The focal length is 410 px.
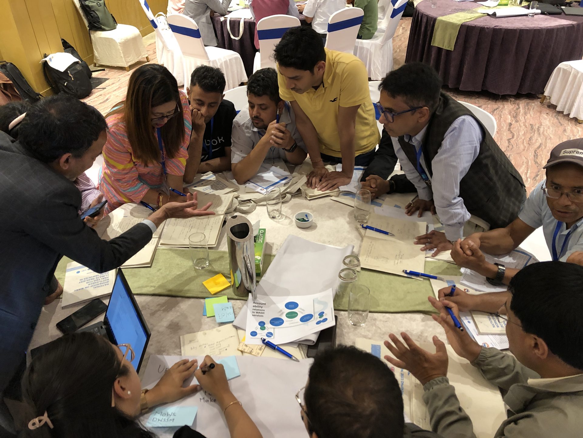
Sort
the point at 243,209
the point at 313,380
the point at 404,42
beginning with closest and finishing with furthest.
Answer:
1. the point at 313,380
2. the point at 243,209
3. the point at 404,42

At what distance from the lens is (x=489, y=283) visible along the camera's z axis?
5.10 feet

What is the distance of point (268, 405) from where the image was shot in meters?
1.17

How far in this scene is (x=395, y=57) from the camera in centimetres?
619

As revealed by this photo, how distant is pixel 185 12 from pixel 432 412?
4889mm

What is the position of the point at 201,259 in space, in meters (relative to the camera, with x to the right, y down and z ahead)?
(-0.37, 0.17, 1.68)

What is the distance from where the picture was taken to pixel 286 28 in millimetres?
3926

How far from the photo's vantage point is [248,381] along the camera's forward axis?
4.05 ft

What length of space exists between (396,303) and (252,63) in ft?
13.9

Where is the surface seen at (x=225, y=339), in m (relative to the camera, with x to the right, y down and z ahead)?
(-0.22, 0.40, 1.37)

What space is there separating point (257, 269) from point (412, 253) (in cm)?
64

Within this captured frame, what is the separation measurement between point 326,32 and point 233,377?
428cm

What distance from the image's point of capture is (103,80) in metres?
5.78

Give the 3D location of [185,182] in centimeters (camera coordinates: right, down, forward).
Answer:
(-58, -20, 226)

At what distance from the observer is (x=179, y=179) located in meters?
2.09

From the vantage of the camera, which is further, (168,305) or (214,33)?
(214,33)

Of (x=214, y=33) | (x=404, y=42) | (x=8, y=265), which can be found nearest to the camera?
(x=8, y=265)

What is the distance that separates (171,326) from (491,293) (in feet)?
3.66

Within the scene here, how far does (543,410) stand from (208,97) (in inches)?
76.7

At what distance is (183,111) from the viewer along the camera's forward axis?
2.05 meters

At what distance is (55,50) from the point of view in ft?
17.5

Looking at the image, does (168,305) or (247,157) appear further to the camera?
(247,157)

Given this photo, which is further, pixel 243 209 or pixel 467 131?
pixel 243 209
